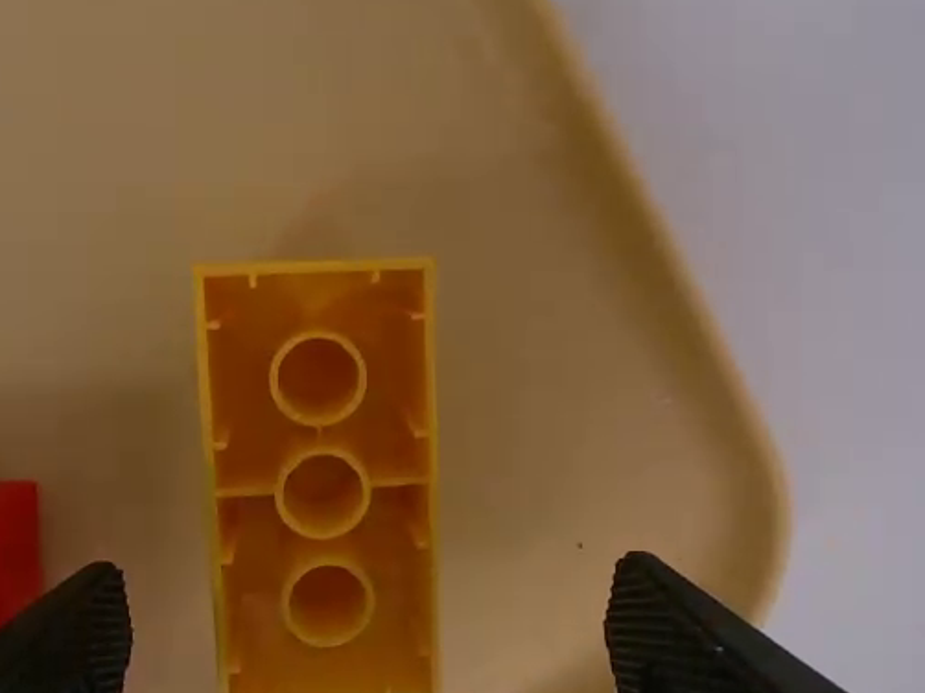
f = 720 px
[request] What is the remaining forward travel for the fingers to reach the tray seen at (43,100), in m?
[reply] ~0.047m
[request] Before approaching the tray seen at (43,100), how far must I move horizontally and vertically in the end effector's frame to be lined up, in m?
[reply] 0.051m to the left, 0.057m up
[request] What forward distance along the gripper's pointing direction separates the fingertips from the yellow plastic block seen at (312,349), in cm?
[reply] ~2.0cm
